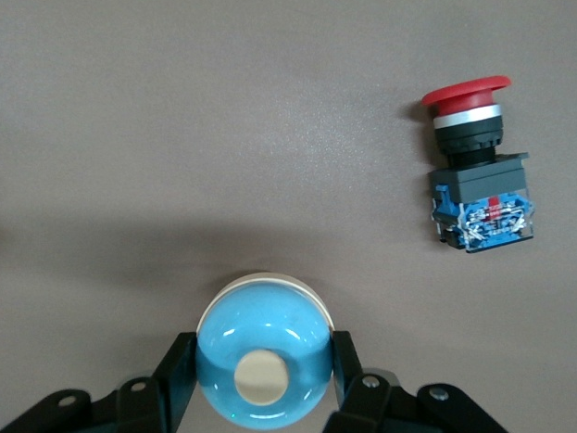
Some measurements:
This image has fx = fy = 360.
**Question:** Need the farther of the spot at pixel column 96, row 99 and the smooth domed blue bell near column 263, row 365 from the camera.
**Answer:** That's the spot at pixel column 96, row 99.

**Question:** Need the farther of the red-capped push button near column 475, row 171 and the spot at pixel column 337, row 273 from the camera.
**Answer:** That's the spot at pixel column 337, row 273.

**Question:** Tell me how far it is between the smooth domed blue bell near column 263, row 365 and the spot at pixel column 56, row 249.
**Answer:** It's about 5 inches.

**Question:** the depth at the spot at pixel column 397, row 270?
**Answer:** Around 8 inches.

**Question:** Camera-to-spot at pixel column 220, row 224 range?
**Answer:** It's 7 inches away.

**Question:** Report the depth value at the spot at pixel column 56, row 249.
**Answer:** Somewhere near 7 inches.

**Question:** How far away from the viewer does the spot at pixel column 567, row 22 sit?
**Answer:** Somewhere near 7 inches.

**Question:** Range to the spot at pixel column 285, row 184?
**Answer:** About 7 inches from the camera.

